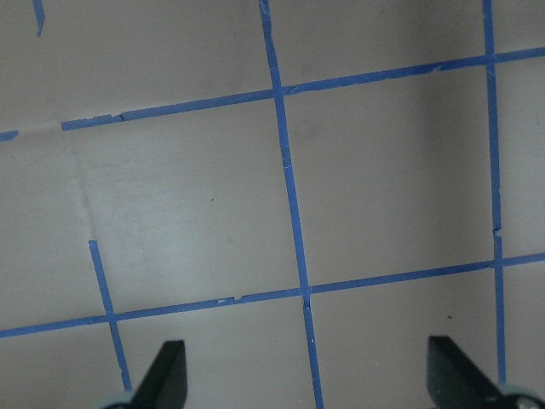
What's the distance to the spot at (190, 333) from the camera position?

502 millimeters

Could you check if the spot at (193, 325) is closer to the camera than 300 millimeters? Reply YES or NO.

NO

In this photo, does the spot at (359, 13) lie less than 210 millimeters from the point the shot was taken from? Reply YES or NO.

NO

What is the distance between the spot at (193, 325) and the spot at (359, 13), measured point to point?

413 millimeters

From where this photo was taken, how far away is the spot at (422, 88)?

440 millimeters

Can you tell how far the spot at (503, 187) is from the camera?

463 millimeters

